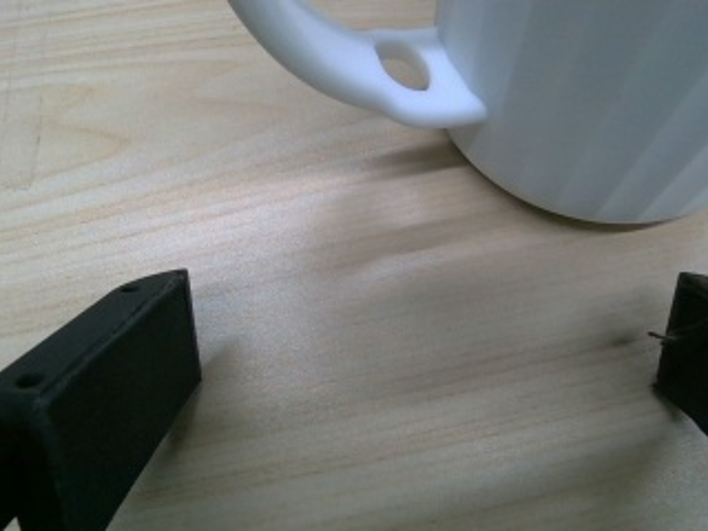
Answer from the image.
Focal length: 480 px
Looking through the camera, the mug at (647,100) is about 7.1 cm away.
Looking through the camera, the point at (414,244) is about 11.1 cm away.
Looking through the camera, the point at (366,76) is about 8.7 cm away.
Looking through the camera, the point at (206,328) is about 10.6 cm away.
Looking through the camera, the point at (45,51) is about 14.8 cm away.
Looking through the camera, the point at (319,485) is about 9.0 cm away.
